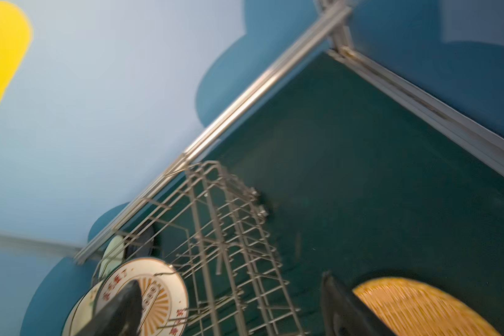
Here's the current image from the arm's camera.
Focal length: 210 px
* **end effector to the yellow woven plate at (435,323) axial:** 0.082 metres
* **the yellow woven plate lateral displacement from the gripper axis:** right: 0.255 metres
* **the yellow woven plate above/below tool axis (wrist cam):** down: 0.183 metres
